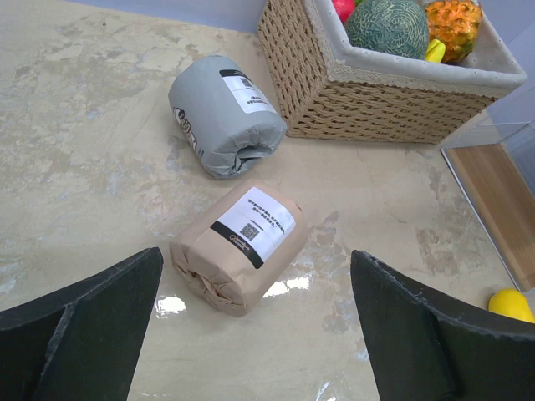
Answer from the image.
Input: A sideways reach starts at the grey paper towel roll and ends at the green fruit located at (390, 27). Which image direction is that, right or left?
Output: right
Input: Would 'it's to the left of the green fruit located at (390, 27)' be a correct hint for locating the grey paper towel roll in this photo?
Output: yes
